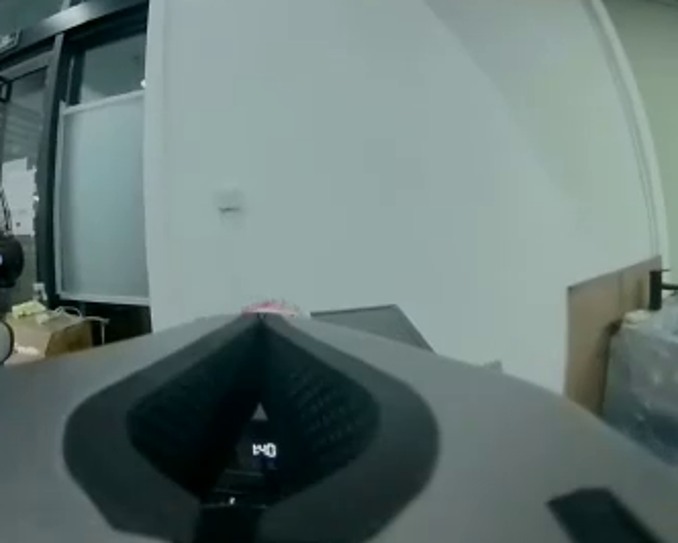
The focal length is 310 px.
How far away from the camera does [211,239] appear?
1.15 meters

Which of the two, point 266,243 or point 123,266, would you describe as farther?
point 123,266

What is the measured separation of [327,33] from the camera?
3.335 ft

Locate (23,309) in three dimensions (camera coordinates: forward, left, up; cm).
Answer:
(113.8, 156.7, -34.0)

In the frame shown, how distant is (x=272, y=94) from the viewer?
3.458ft

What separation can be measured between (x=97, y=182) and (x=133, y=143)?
34.5 centimetres

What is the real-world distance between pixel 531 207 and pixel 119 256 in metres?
2.00

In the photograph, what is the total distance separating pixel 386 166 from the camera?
1122mm

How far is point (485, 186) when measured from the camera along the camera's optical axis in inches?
45.33

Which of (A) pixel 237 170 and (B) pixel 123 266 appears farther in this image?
(B) pixel 123 266

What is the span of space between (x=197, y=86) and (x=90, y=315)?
4.948ft

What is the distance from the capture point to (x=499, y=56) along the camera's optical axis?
106.9 cm

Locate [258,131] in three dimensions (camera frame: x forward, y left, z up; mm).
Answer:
(1079, 305, 536)

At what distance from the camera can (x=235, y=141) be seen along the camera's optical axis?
1.08m

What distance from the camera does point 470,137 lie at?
111.8 centimetres

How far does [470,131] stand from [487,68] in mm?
302

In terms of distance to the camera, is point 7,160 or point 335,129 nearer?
point 335,129

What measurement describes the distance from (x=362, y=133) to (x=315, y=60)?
36.9cm

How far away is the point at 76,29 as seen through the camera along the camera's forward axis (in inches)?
44.16

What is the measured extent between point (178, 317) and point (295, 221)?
0.61 metres

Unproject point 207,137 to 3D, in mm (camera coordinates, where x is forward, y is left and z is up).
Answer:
(1072, 524, 522)
